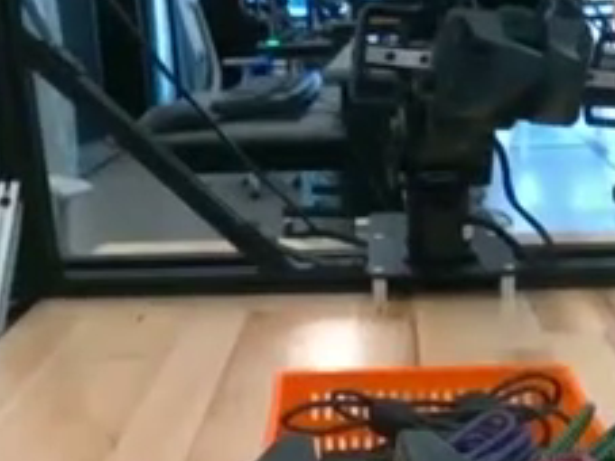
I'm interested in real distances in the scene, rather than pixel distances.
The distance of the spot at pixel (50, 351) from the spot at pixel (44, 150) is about 7 inches.
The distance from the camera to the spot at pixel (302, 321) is 28 inches.
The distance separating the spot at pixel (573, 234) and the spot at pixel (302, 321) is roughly 12 inches.
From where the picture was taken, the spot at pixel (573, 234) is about 34 inches away.
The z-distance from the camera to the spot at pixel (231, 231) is 30 inches.
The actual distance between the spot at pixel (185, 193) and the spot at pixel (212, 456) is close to 12 inches.
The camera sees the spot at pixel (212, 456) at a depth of 19 inches.
